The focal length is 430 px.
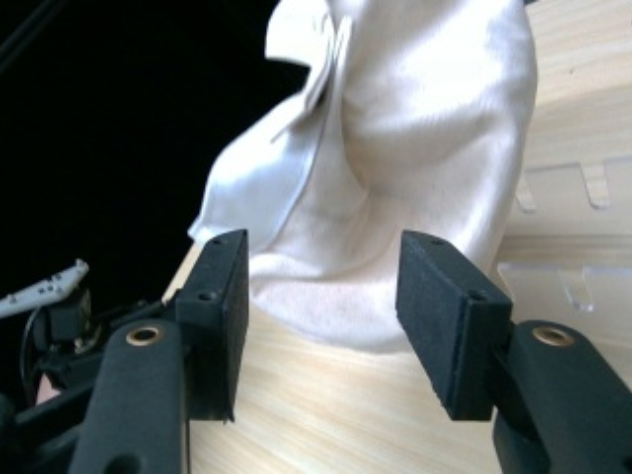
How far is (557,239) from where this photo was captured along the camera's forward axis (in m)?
0.29

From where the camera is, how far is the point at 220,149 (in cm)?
142.9

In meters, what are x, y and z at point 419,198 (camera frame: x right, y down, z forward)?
(0.041, -0.016, 0.175)

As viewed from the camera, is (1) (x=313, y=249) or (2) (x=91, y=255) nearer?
(1) (x=313, y=249)

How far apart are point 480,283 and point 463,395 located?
21 mm

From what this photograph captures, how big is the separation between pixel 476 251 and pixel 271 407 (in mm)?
265

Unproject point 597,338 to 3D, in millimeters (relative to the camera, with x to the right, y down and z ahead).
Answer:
(155, 56, 247)

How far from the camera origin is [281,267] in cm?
19.5

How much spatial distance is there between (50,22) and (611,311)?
1301mm

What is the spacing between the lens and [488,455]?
0.25 metres

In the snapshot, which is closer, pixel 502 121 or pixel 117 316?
pixel 502 121

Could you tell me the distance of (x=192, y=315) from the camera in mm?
72

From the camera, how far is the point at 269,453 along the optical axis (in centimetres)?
34.3

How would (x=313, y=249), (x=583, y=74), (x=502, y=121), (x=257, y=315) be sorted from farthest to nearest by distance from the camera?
(x=257, y=315) → (x=583, y=74) → (x=313, y=249) → (x=502, y=121)

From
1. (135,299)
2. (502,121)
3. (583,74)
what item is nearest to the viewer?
(502,121)

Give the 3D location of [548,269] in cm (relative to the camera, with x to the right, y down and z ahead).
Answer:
(11.4, 1.6, 21.8)

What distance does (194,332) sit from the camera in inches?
2.85

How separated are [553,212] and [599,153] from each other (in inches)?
2.80

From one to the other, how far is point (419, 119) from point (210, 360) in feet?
0.40

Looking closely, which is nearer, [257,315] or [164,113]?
[257,315]

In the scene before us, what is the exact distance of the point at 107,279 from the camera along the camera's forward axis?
117.3 centimetres

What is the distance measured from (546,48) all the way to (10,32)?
3.807ft

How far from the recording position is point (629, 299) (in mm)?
209
